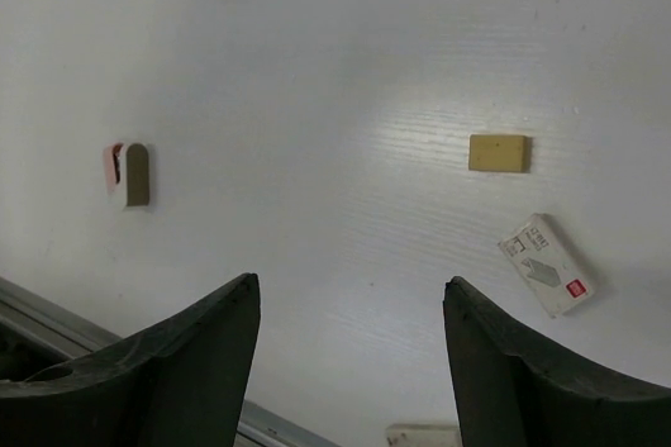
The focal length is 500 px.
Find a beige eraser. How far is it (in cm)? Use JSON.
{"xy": [494, 153], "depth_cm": 29.7}
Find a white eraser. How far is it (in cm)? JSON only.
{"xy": [542, 261], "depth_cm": 28.6}
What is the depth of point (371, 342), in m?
0.366
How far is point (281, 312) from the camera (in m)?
0.407
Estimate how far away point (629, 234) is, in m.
0.274
